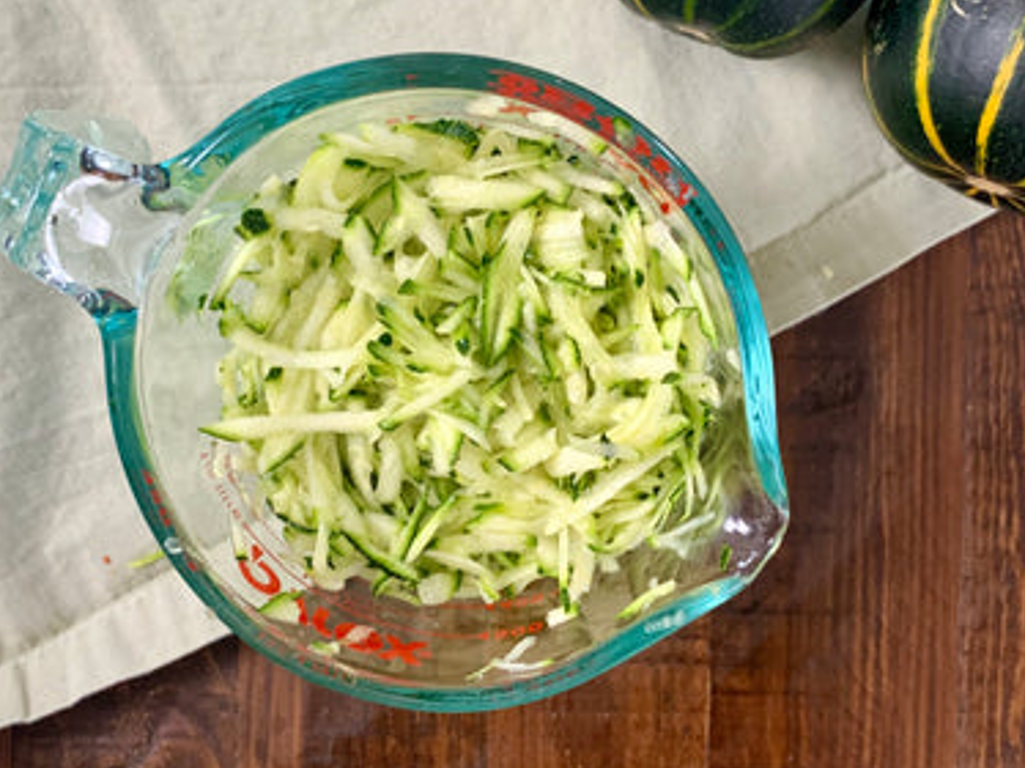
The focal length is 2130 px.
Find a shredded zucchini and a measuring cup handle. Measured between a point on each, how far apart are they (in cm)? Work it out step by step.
Shredded zucchini: pixel (467, 363), depth ≈ 48.9 cm
Measuring cup handle: pixel (83, 209), depth ≈ 48.4 cm
Gap across the image ≈ 9.4 cm
Depth gap = 48.9 − 48.4 = 0.5 cm
Total distance = √(gap across the image² + depth gap²) = √(9.4² + 0.5²) = 9.4 cm
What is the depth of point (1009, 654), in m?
0.584
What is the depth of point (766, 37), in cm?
52.5
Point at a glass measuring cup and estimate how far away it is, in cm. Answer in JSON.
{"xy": [179, 346], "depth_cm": 51.5}
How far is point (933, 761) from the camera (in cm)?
58.8
